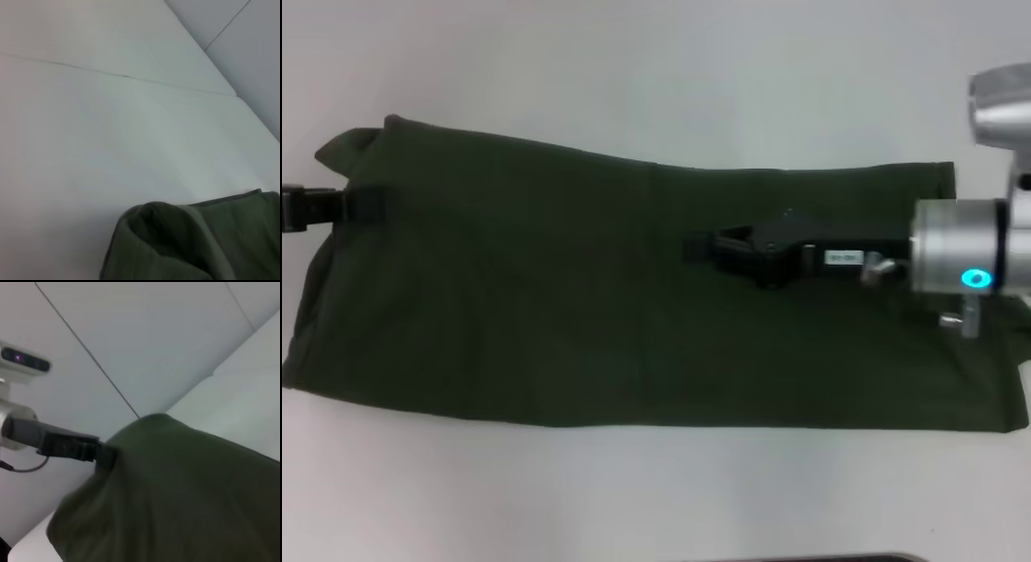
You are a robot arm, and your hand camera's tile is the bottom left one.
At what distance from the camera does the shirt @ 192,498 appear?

Roughly 40.8 cm.

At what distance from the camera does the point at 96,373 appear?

Roughly 84.3 cm.

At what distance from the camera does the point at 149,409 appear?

Roughly 89.5 cm.

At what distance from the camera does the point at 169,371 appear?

Roughly 90.4 cm.

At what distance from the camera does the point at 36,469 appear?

Roughly 81.9 cm.

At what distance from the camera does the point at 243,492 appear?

Roughly 37.6 cm.

